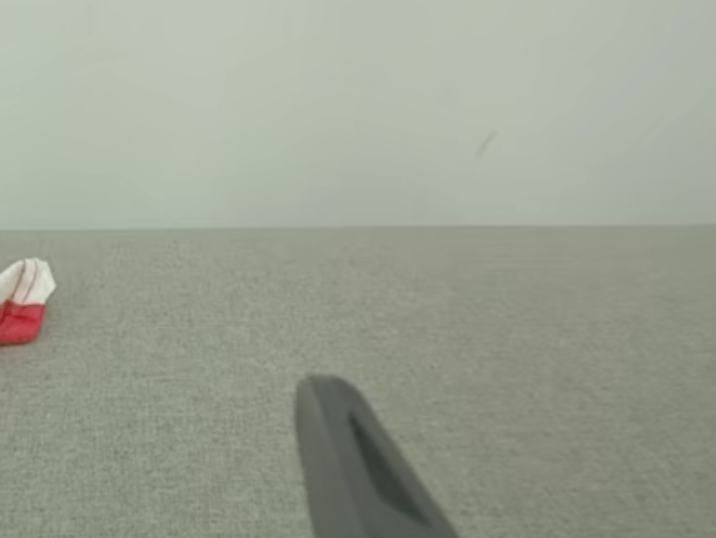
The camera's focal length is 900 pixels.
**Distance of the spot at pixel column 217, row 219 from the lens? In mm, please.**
The camera is 649 millimeters from the spot at pixel column 217, row 219.

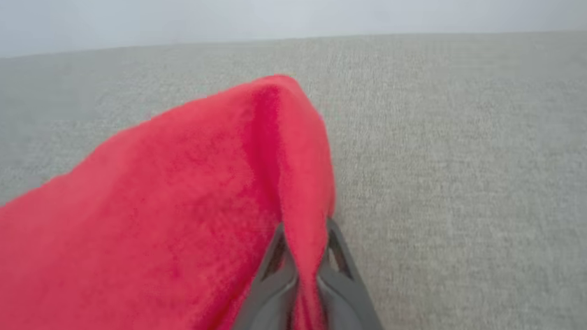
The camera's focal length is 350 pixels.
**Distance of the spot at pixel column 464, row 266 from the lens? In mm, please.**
The camera is 122 millimeters from the spot at pixel column 464, row 266.

